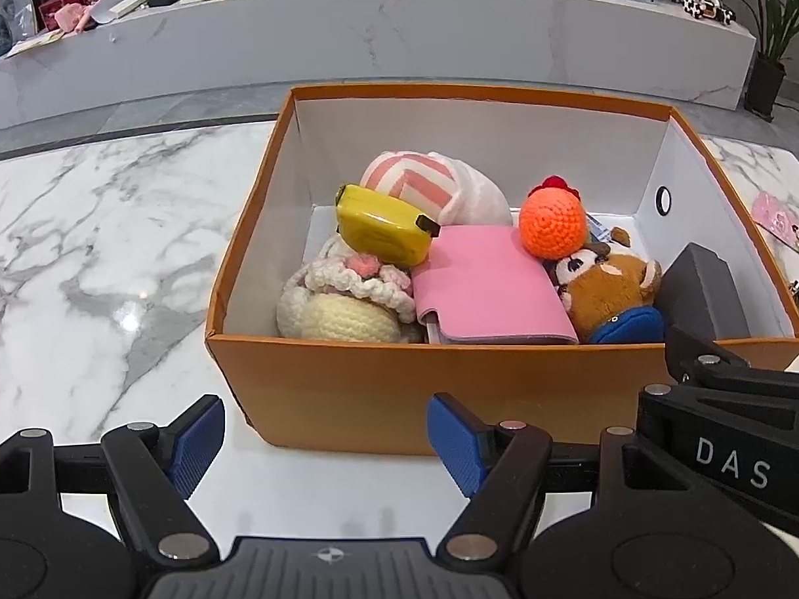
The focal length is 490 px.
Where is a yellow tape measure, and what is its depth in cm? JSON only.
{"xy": [383, 233], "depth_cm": 25.5}
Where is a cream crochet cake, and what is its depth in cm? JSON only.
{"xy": [340, 301], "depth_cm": 25.4}
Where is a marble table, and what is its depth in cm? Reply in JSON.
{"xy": [63, 256], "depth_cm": 41.8}
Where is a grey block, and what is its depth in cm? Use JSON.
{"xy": [704, 292], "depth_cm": 19.5}
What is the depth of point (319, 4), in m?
1.24
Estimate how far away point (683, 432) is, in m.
0.08
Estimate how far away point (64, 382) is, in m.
0.33
